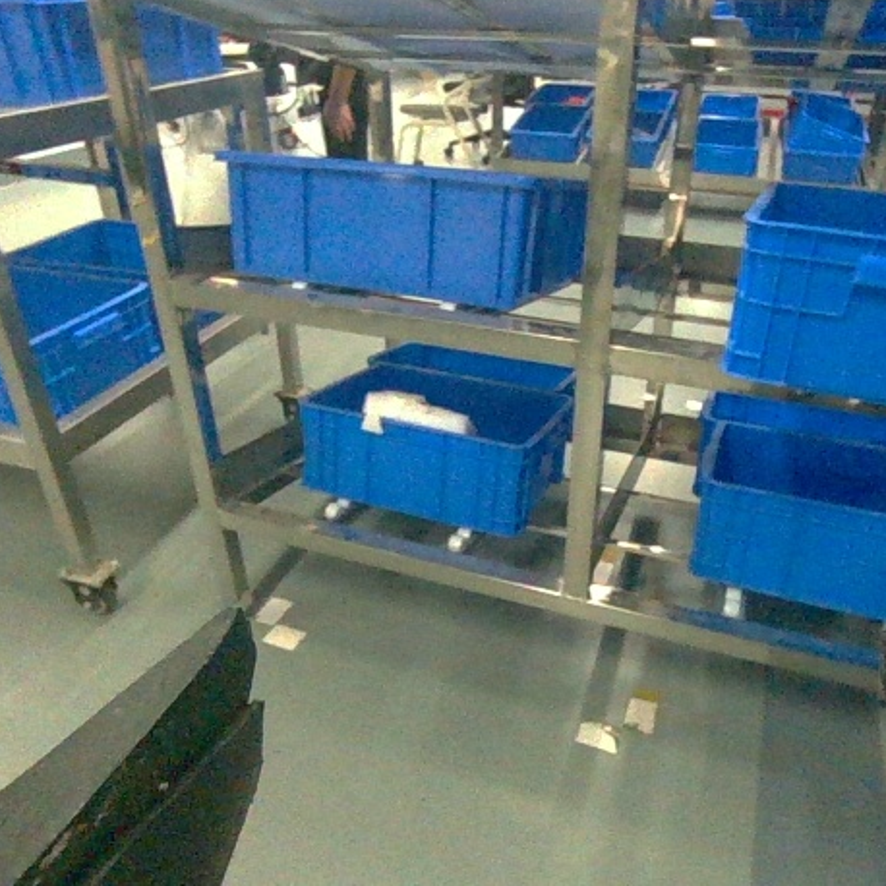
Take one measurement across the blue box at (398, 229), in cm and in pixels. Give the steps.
Real span ≈ 16.6 cm
Endpoints: (393, 293), (404, 166)
Span in pixels = √((404 - 393)² + (293 - 166)²) = 127 px
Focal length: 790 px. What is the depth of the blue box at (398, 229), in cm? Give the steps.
Distance from the camera = focal length × real span / span in pixels = 790 × 16.6 / 127 = 103.3 cm
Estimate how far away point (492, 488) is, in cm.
125.7
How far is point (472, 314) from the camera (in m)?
1.020
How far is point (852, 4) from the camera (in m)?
0.788
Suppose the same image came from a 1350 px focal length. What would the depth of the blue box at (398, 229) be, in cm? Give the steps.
Distance from the camera = focal length × real span / span in pixels = 1350 × 16.6 / 127 = 176.5 cm
